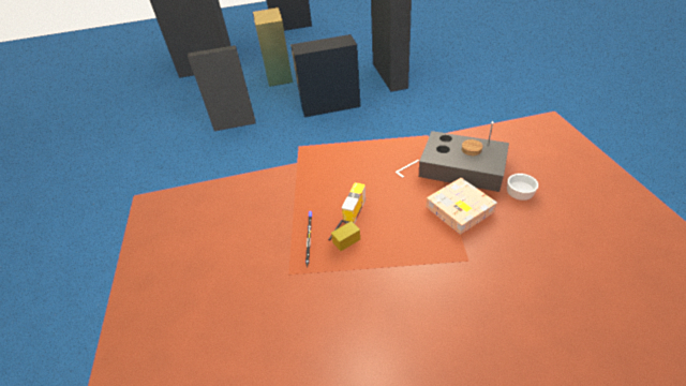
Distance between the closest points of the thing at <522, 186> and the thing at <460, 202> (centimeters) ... 6.1
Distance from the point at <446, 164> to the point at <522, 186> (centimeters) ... 17.2
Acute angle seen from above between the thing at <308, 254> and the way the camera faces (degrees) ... 3
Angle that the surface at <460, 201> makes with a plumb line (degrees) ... 90
